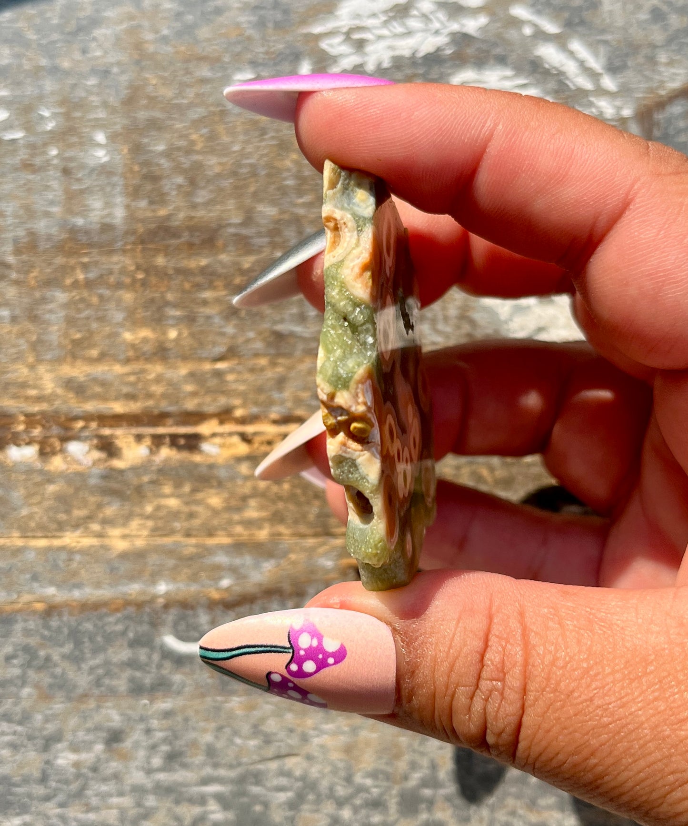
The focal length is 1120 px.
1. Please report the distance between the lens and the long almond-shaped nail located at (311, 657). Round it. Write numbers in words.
fourteen centimetres
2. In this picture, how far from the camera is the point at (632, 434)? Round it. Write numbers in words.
nineteen centimetres
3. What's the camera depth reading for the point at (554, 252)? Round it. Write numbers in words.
sixteen centimetres
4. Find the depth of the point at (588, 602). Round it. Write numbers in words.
fourteen centimetres
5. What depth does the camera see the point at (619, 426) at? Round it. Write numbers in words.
nineteen centimetres
